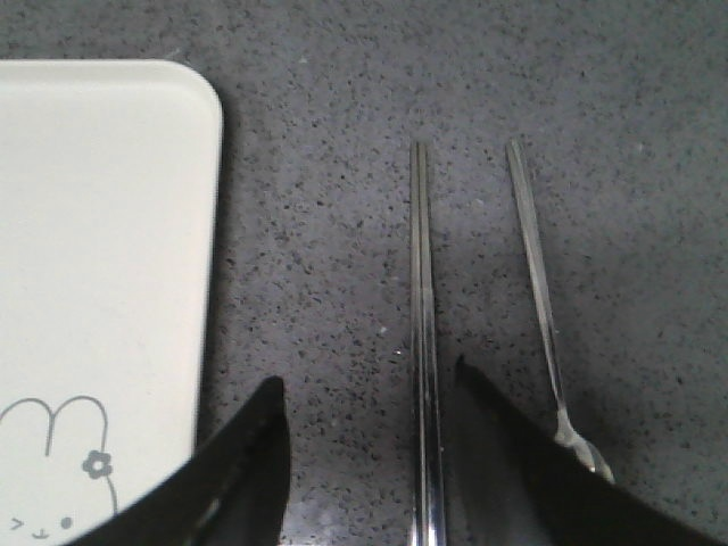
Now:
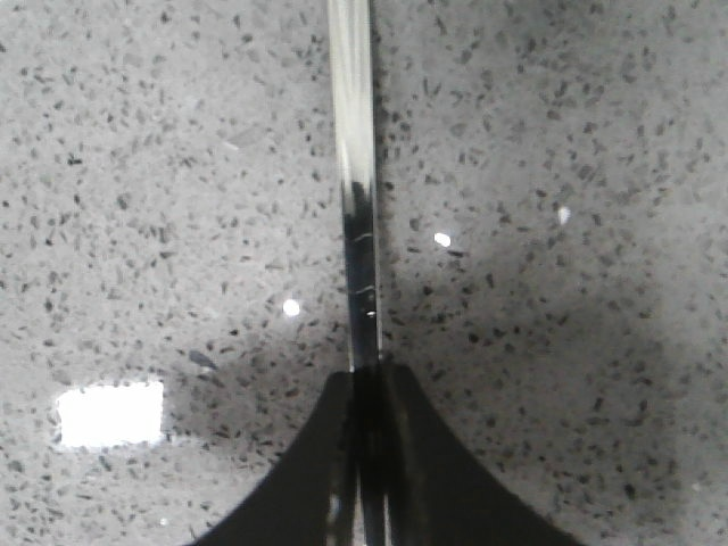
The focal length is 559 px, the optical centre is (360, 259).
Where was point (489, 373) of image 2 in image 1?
[606, 314]
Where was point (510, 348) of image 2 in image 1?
[616, 303]
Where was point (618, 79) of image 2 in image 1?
[656, 188]
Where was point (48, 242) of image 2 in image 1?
[390, 235]
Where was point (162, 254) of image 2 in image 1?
[444, 244]
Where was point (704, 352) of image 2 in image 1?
[710, 312]
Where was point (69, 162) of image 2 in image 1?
[404, 200]
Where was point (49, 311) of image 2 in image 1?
[387, 266]
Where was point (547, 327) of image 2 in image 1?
[633, 294]
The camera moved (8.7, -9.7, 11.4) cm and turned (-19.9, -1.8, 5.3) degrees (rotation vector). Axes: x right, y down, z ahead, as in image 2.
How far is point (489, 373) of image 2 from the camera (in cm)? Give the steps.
In image 1: (606, 314)
Lens distortion: small
With the camera's turn undone = (606, 314) rotated by (19.9, 1.8, -5.3) degrees = (631, 91)
Shift in y = 91 − 373 = -282 px
Pixels from centre = 91 − 259 = -168 px
Depth = (focal length × move down − pixels from centre × move ahead) ÷ shift = (559 × (-9.7) − (-168) × 11.4) ÷ (-282) = (-5422.3 − (-1915.2)) ÷ (-282) = -3507.1 ÷ (-282) = 12.4 cm
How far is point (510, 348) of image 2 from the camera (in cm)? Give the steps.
In image 1: (616, 303)
Lens distortion: small
With the camera's turn undone = (616, 303) rotated by (19.9, 1.8, -5.3) degrees = (643, 78)
Shift in y = 78 − 348 = -270 px
Pixels from centre = 78 − 259 = -181 px
Depth = (focal length × move down − pixels from centre × move ahead) ÷ shift = (559 × (-9.7) − (-181) × 11.4) ÷ (-270) = (-5422.3 − (-2063.4)) ÷ (-270) = -3358.9 ÷ (-270) = 12.4 cm
